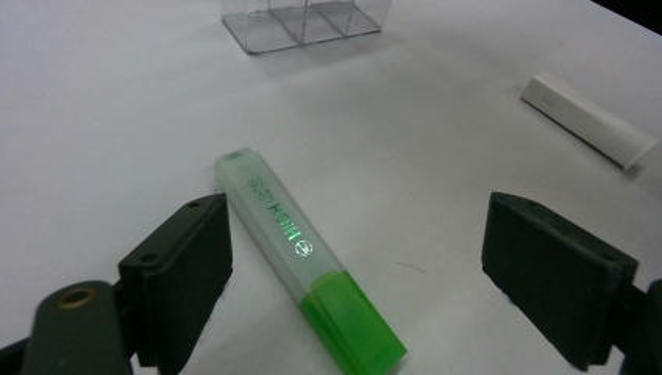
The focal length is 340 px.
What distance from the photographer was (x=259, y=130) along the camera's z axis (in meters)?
0.20

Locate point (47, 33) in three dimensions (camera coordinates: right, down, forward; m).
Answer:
(-0.187, -0.102, 0.222)

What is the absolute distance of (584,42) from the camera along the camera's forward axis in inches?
14.11

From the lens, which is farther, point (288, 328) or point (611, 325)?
point (288, 328)

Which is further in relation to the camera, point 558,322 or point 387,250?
point 387,250

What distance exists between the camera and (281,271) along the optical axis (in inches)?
5.63

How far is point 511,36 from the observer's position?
0.34 meters

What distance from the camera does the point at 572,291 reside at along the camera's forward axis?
0.07 metres

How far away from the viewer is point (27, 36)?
0.22 metres

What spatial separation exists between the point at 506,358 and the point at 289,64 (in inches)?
8.62

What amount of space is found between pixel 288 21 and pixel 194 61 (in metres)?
0.07

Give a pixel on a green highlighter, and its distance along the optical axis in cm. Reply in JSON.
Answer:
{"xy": [308, 260], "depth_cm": 14.3}

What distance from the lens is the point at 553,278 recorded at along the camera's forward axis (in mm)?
74

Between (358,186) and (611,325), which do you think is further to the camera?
(358,186)

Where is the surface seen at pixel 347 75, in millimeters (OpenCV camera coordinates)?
(12, -83, 250)

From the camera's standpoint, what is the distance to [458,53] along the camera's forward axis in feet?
0.98

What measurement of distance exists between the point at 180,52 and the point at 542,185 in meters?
0.26

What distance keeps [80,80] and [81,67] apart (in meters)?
0.01
